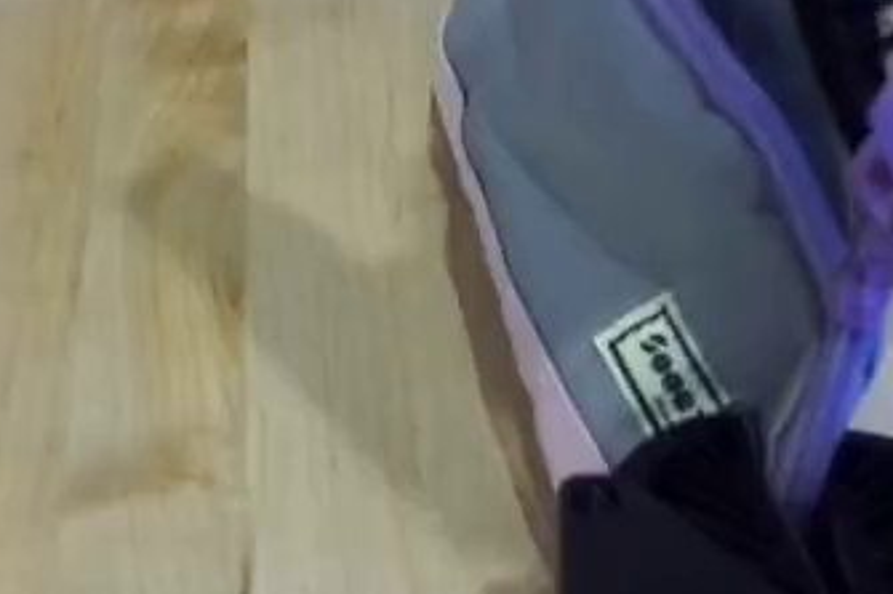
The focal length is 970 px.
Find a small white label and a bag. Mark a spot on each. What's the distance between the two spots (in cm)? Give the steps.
Small white label: at (651, 355), depth ≈ 20.1 cm
Bag: at (699, 259), depth ≈ 19.8 cm
Difference in the image plane ≈ 2.2 cm
Depth difference = 20.1 − 19.8 = 0.3 cm
Total distance = √(difference in the image plane² + depth difference²) = √(2.2² + 0.3²) = 2.2 cm
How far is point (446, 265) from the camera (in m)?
0.29
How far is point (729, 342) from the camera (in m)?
0.20
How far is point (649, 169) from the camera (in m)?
0.20
